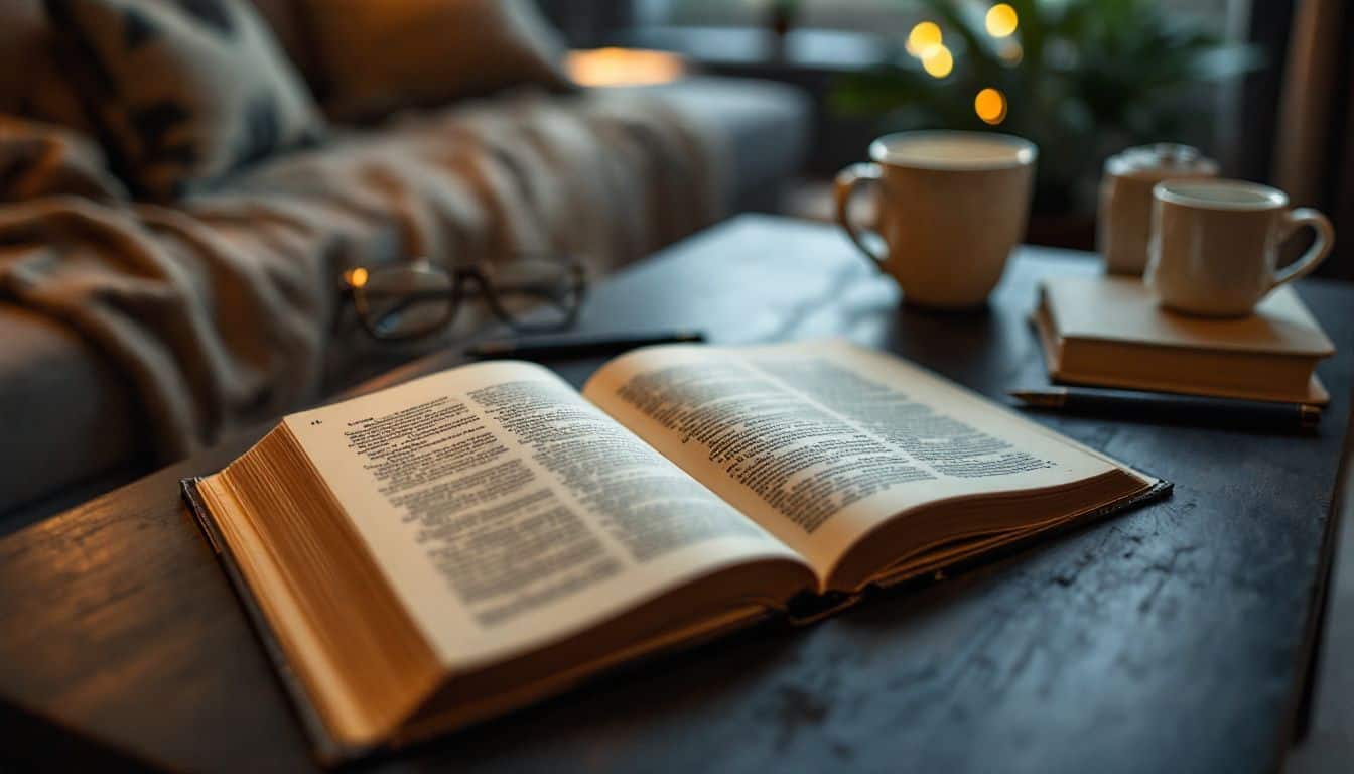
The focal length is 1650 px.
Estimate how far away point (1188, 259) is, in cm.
74.9
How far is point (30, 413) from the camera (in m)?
0.890
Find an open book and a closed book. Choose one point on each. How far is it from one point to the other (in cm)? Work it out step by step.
Open book: pixel (613, 519), depth ≈ 55.3 cm
Closed book: pixel (1180, 342), depth ≈ 72.8 cm
Gap in the image plane ≈ 25.1 cm
Depth gap = 72.8 − 55.3 = 17.5 cm
Total distance = √(gap in the image plane² + depth gap²) = √(25.1² + 17.5²) = 30.6 cm
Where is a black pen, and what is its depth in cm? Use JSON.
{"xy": [1174, 408], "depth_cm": 70.2}
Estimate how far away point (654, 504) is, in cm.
56.1
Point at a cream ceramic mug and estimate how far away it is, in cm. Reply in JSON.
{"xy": [944, 211], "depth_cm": 83.3}
